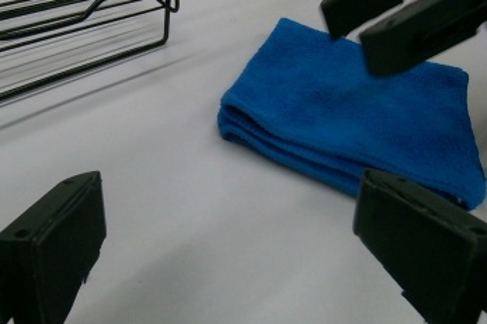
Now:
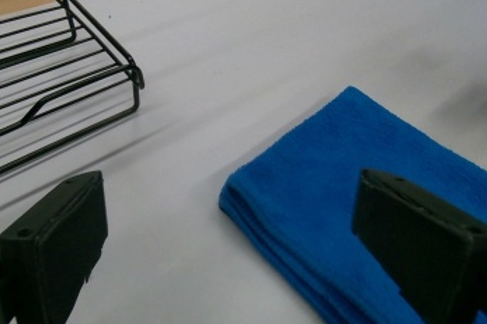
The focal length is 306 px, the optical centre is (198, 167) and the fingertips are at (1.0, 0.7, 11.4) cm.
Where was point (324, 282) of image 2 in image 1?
[335, 157]
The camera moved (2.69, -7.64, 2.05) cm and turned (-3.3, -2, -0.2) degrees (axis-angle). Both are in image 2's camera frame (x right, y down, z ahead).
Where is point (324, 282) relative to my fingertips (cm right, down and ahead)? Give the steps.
Same point in image 1: (335, 157)
Lens distortion: small
With the camera's turn undone = (335, 157) rotated by (3.3, 2, 0.2) degrees = (349, 139)
Disparity in y = 139 - 282 = -143 px
Pixels from centre = 139 - 167 = -28 px
Depth = (focal length × move down - pixels from centre × move ahead) / disparity = (306 × (-7.64) - (-28) × 2.05) / (-143) = (-2337.84 - (-57.4)) / (-143) = -2280.44 / (-143) = 15.9 cm
Right of the camera = (x - centre x) × depth / focal length = (324 - 198) × 15.9 / 306 = 6.5 cm
Down from the camera = (y - centre y) × depth / focal length = (282 - 167) × 15.9 / 306 = 6.0 cm
Offset = (right, down, depth) - fingertips = (6.5, 6.0, 15.9) - (1.0, 0.7, 11.4) = (5.5, 5.3, 4.5) cm
Between the fingers? no
